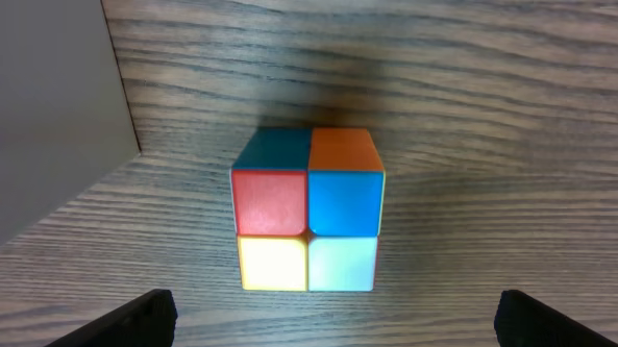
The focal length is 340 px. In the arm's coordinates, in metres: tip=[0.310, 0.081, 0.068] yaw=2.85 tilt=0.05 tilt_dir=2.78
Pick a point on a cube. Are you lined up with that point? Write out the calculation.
Cube: pixel (341, 255)
Where the gripper would land: (327, 253)
Error right in the picture ≈ 0.005 m
Error up in the picture ≈ 0.000 m
Picture right, in the arm's axes = (cos(yaw), sin(yaw)) = (cos(2.85), sin(2.85)) = (-0.958, 0.287)
Picture up, in the arm's axes = (-sin(yaw), cos(yaw)) = (-0.287, -0.958)
Move = error right × picture right + error up × picture up = 0.005 × (-0.958, 0.287) + 0.000 × (-0.287, -0.958) = (-0.005, 0.001) m
Goal = tip + move = (0.310, 0.081) + (-0.005, 0.001) = (0.305, 0.082) m
Length of the move = √((-0.005)² + 0.001²) = 0.005 m
Lined up (within 0.02 m)? 0.005 < 0.02, so yes
